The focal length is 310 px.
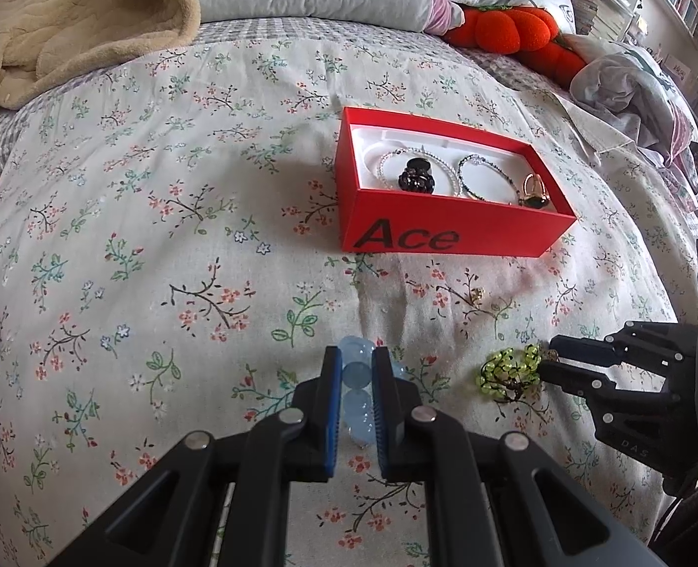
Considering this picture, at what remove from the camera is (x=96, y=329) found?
0.463 feet

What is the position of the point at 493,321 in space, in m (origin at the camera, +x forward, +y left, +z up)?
(0.184, -0.095, -0.025)

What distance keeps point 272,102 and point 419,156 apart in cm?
21.2

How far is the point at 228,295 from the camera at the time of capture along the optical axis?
0.174 meters

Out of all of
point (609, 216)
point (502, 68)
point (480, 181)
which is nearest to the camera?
point (480, 181)

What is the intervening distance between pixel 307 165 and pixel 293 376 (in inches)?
6.57

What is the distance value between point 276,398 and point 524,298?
7.11 inches

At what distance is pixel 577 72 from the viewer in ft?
1.614

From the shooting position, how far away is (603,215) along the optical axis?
0.955 ft

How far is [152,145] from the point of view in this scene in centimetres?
24.0

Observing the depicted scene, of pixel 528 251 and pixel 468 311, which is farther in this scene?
pixel 528 251

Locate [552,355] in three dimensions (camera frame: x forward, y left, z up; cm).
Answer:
(18.3, -14.9, -5.3)

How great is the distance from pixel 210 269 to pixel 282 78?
0.278 m

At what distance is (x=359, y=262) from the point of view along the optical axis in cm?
20.6

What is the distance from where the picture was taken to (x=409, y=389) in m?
0.088

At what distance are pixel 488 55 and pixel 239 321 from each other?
82.5cm

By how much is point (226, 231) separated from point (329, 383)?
0.463 ft

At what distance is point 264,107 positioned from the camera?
1.012 ft

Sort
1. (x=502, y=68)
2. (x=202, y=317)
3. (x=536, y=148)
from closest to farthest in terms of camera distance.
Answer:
(x=202, y=317) < (x=536, y=148) < (x=502, y=68)

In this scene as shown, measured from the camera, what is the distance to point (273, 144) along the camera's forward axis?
0.817ft

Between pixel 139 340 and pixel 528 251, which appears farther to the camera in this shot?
pixel 528 251

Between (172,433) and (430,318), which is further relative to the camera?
(430,318)

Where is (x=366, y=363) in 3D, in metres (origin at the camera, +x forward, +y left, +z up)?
(0.118, -0.007, -0.032)
